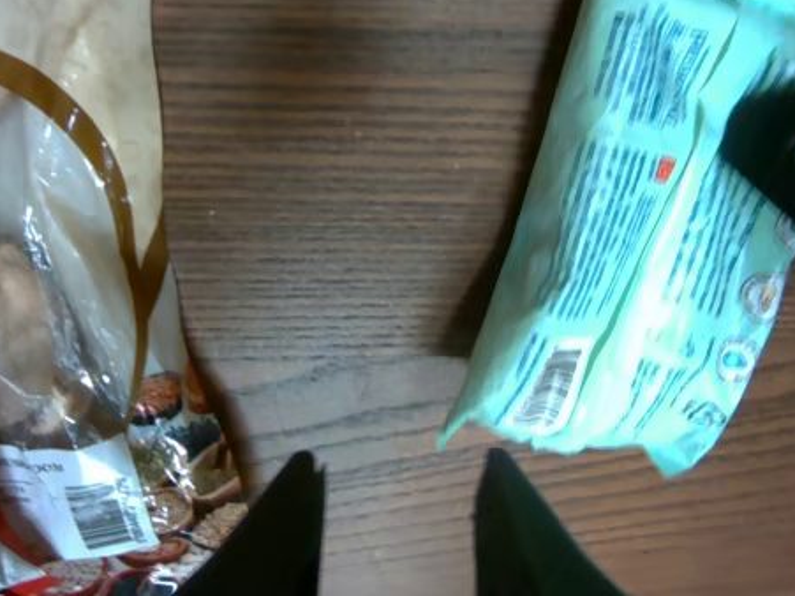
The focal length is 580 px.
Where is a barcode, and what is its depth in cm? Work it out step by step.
Location: (104, 517)
Endpoints: (74, 519), (133, 507)
Apparent size = √((133 - 74)² + (519 - 507)²) = 60 px
Actual size ≈ 1.5 cm
Distance from the camera = focal length × actual size / apparent size = 580 × 1.5 / 60 = 14.5 cm
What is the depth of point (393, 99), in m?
0.14
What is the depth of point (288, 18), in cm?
13.2
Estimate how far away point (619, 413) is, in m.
0.14
